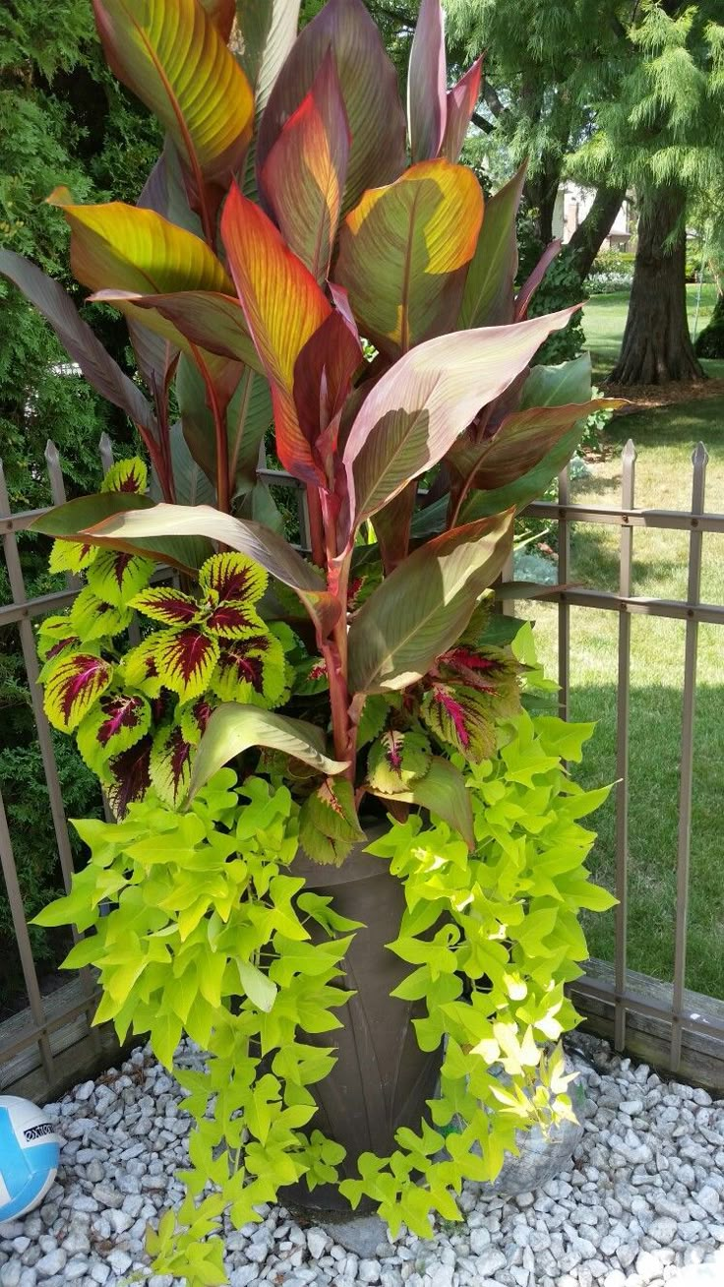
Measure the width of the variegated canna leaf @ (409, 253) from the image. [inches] I'd estimate 7.1 inches.
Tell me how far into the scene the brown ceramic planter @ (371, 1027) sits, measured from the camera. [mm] It's about 2466 millimeters away.
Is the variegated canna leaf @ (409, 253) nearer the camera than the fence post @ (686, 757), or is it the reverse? It looks like the variegated canna leaf is nearer.
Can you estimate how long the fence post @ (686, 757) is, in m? It comes to about 1.146 meters.
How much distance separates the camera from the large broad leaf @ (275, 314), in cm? About 195.1 centimeters from the camera.
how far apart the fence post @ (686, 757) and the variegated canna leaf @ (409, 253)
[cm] About 110.8 centimeters, straight-line.
